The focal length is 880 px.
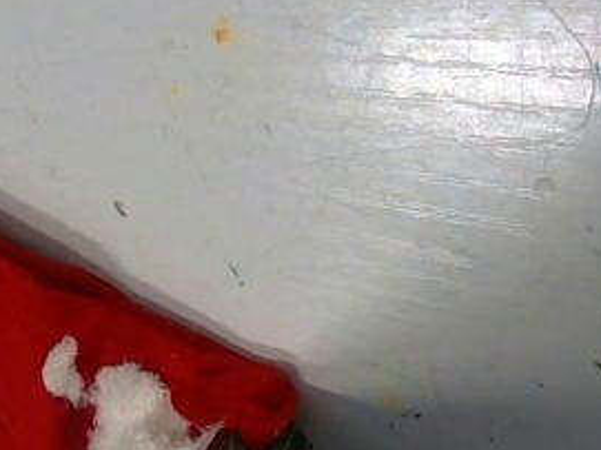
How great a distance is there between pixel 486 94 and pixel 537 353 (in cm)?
3.3

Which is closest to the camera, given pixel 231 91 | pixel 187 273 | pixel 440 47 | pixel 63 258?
pixel 440 47

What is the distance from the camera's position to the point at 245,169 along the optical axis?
12.7 centimetres

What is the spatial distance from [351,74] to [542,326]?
3.9 centimetres

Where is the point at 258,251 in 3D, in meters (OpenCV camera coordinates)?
(-0.006, 0.004, 0.133)

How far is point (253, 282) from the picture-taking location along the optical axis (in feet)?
0.448

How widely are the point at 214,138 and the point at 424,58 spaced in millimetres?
38

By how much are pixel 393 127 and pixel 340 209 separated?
0.016 metres

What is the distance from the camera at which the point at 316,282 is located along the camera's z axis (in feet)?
0.421

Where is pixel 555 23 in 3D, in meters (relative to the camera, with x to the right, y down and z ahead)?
(0.026, -0.020, 0.091)

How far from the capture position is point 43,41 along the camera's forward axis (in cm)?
14.3

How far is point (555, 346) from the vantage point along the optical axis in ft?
0.351

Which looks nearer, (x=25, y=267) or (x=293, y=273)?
(x=293, y=273)

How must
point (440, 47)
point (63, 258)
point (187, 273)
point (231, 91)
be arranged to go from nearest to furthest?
point (440, 47) < point (231, 91) < point (187, 273) < point (63, 258)

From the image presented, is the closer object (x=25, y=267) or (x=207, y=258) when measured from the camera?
(x=207, y=258)

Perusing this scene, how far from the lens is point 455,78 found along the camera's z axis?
10.0 cm

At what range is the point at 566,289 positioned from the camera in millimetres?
103

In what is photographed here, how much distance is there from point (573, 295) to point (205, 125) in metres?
0.057

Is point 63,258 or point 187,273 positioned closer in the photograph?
point 187,273

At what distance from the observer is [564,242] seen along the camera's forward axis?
0.329 ft

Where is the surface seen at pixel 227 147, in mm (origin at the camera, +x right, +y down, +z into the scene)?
(-11, -11, 127)

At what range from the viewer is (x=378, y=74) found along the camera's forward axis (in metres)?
0.106

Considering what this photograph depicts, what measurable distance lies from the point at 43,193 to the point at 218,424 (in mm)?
55
